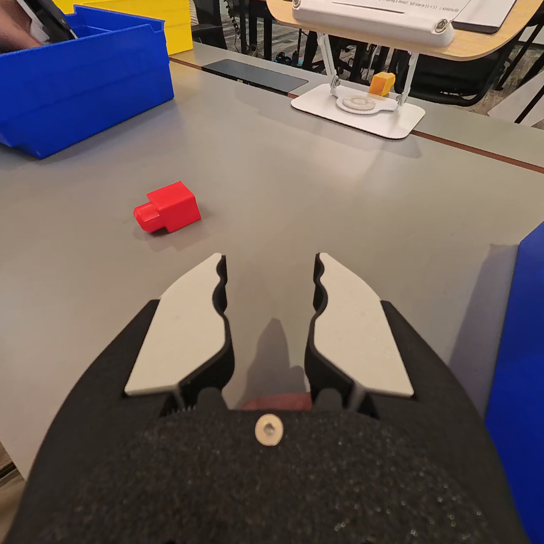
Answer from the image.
### What's the extra depth of the yellow bin at 176,26 beyond the spot at 525,479?
18.7 inches

### Find the depth of the loose red single-stud block at 169,207.
8.7 inches

### Depth of the orange block at 382,84 from the viewer?
18.6 inches

### Under 6 inches from the camera, the grey table at 323,191?
no

